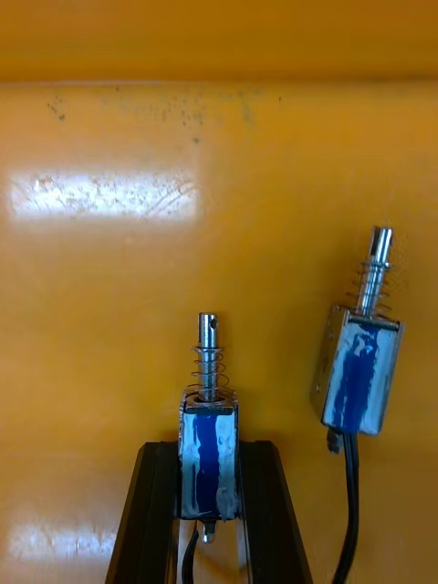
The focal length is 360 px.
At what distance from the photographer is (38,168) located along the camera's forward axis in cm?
10.2

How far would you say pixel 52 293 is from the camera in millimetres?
105

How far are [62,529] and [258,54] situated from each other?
0.488ft

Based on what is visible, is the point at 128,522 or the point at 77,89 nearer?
the point at 128,522

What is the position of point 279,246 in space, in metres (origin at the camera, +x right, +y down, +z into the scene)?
(0.019, -0.010, 0.101)

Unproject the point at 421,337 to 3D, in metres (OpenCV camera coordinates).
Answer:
(0.060, 0.015, 0.101)

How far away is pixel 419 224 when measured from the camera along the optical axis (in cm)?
9.8

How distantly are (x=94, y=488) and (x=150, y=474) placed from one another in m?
0.034

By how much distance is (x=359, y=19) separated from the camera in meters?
0.080

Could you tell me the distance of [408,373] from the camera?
0.102m

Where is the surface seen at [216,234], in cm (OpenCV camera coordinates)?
(0.2, -1.4, 10.1)

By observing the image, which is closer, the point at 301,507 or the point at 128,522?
the point at 128,522

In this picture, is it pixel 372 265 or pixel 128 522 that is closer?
pixel 128 522

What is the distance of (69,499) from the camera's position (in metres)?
0.110

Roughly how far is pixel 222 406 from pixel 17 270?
0.070 meters

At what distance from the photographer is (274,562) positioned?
65 millimetres

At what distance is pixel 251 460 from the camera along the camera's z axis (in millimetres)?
92

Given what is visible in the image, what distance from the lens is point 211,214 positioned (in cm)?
10.1

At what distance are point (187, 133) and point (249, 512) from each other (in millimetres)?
95

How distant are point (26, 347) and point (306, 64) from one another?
11.2 centimetres
